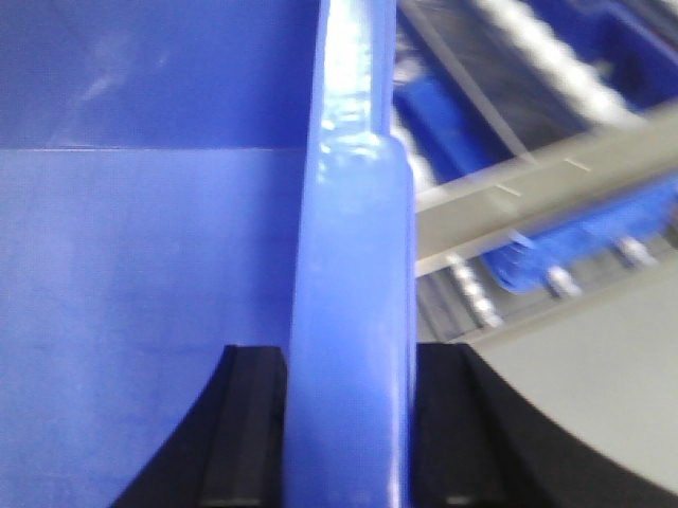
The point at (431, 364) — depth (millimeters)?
It's roughly 101 mm from the lens.

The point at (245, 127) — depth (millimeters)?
It's roughly 285 mm from the lens.

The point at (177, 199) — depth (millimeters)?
It's roughly 285 mm from the lens.

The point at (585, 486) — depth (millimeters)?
It's roughly 66 mm from the lens.

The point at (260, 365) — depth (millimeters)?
It's roughly 101 mm from the lens.

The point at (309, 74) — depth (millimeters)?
It's roughly 256 mm from the lens.

